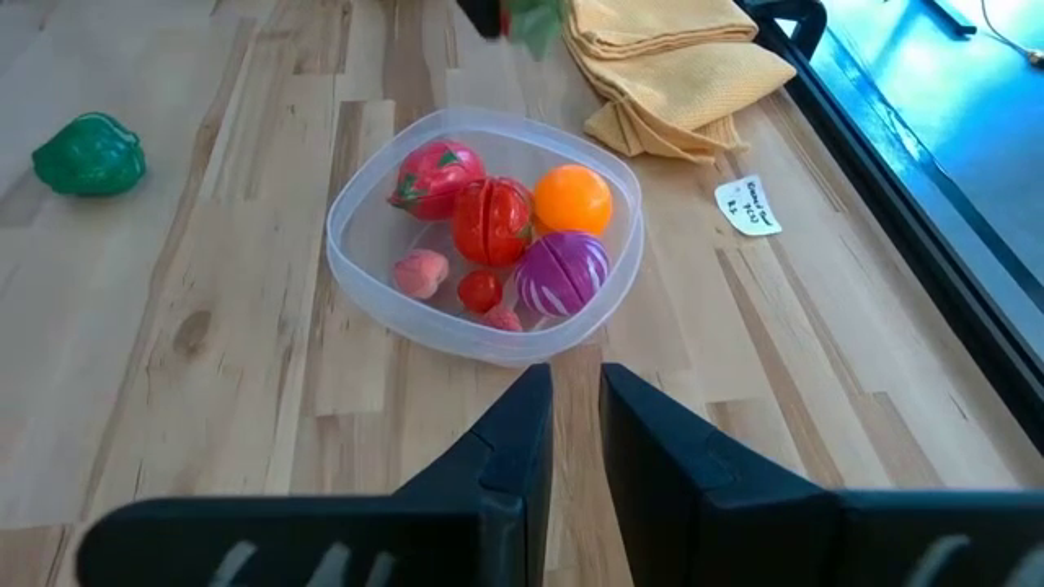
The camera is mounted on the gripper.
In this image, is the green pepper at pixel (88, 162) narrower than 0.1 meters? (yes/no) yes
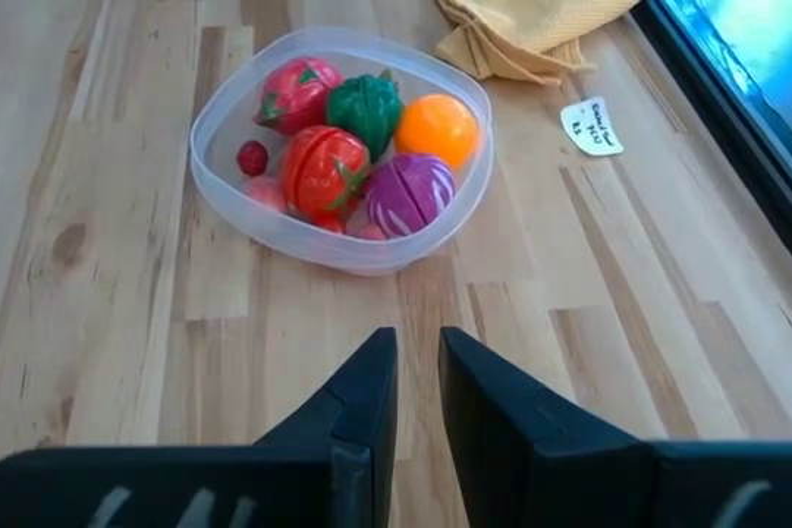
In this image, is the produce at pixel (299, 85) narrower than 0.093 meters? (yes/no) yes
